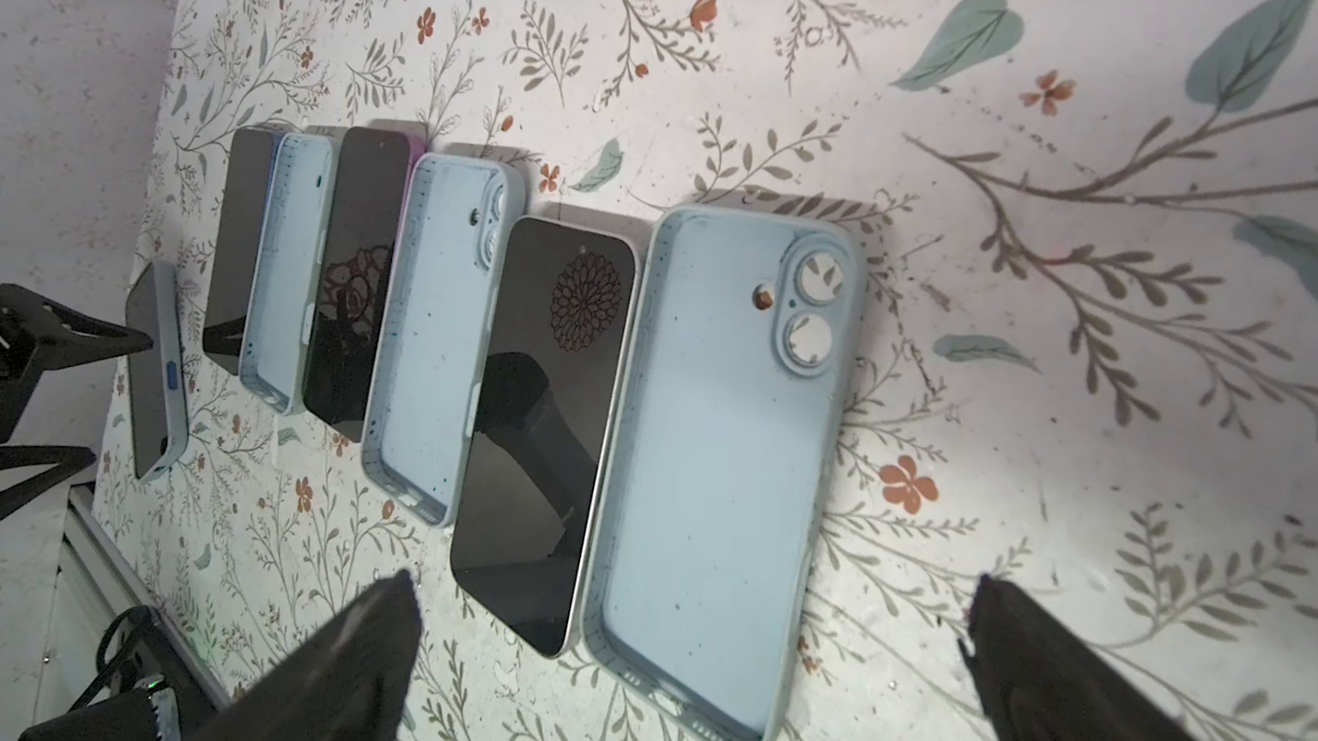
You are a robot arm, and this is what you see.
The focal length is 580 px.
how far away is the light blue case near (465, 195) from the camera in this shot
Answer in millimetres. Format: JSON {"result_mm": 266}
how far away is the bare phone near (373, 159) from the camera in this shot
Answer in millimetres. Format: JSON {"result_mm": 293}
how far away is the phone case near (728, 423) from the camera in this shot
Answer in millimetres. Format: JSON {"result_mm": 185}
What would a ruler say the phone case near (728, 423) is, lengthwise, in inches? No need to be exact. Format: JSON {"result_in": 6}
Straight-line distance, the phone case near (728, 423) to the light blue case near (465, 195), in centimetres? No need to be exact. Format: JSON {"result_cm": 16}
